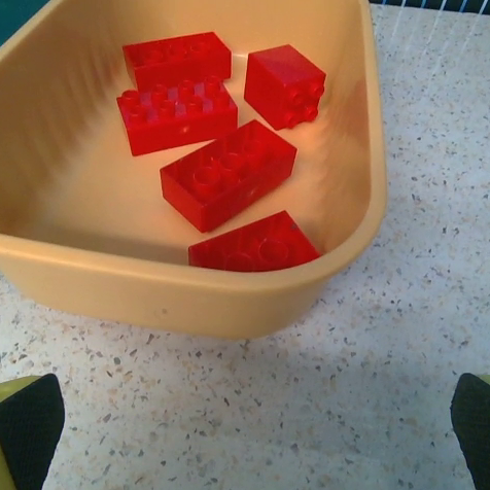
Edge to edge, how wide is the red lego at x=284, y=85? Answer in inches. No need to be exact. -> 2
